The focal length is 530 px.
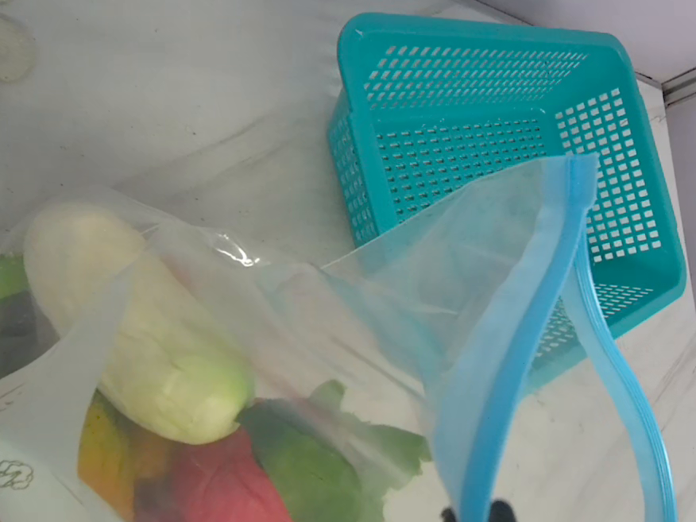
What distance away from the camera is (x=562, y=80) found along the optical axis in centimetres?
52.5

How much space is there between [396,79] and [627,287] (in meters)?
0.315

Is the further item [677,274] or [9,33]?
[677,274]

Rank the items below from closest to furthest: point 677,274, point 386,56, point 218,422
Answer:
point 218,422 < point 386,56 < point 677,274

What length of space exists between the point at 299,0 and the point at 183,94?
12.7cm

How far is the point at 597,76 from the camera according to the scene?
0.518 m

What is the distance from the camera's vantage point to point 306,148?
437mm

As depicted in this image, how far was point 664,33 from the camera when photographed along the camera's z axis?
0.622m

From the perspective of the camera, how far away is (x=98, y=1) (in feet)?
1.269

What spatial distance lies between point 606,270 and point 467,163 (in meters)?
0.199

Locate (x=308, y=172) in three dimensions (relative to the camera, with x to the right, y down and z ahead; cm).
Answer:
(-2.6, -6.5, 43.5)

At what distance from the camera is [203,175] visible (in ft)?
1.311

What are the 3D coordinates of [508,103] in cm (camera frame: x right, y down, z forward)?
(16.8, -15.4, 53.3)

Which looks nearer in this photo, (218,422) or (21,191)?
(218,422)

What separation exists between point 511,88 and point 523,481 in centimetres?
35.1

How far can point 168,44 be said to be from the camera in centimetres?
40.2

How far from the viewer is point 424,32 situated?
1.219 ft

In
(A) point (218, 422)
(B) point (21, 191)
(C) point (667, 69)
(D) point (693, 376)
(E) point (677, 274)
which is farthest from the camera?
(C) point (667, 69)

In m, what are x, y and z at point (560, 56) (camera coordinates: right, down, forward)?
(0.198, -0.180, 0.465)

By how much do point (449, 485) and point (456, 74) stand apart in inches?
15.80

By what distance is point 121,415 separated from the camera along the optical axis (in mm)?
276

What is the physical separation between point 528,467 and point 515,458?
20 mm

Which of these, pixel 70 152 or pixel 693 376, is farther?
pixel 693 376
